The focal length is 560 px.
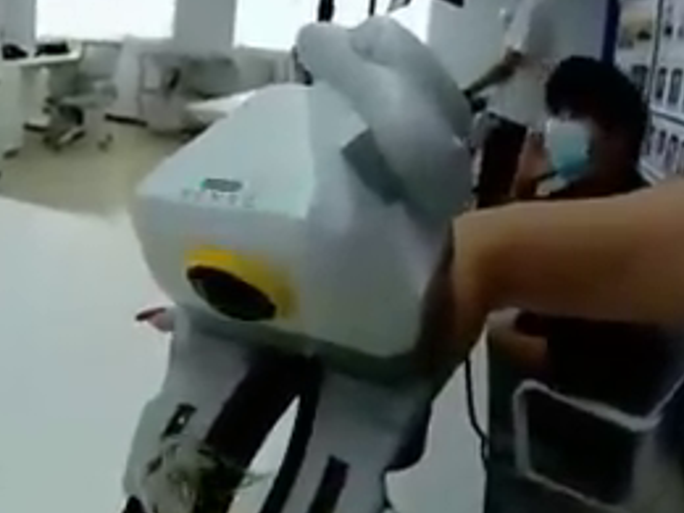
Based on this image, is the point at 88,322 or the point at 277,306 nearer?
the point at 277,306

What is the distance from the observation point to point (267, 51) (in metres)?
4.732

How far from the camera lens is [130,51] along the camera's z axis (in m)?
4.673

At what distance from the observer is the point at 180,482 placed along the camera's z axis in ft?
0.376

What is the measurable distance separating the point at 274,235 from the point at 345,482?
7.5 cm

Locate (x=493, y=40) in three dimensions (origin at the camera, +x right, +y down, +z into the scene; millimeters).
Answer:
(1345, -1747, 4300)

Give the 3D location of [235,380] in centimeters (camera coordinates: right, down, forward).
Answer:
(-3.3, 3.9, 17.0)

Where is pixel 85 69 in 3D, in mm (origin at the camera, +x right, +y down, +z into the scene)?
(-2198, -1718, 4407)

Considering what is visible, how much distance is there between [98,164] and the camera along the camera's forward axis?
3869 mm

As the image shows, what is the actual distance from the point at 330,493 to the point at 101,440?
413 mm

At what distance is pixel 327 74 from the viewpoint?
132 mm

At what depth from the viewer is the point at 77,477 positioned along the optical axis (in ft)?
1.400

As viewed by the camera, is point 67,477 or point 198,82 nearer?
point 67,477

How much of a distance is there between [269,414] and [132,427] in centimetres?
38.5

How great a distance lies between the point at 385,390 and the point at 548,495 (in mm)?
1224

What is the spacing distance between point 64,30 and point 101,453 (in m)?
5.599

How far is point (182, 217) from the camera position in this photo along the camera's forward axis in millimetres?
119

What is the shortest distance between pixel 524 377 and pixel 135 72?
4.708m

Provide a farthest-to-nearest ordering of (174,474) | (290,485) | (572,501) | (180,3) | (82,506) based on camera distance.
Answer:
(180,3), (572,501), (82,506), (290,485), (174,474)

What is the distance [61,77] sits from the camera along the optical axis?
170.14 inches

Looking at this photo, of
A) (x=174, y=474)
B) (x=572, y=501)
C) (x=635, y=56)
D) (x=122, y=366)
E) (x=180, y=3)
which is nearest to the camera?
(x=174, y=474)

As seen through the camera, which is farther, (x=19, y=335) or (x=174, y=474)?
(x=19, y=335)

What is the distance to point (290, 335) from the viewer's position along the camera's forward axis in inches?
6.10
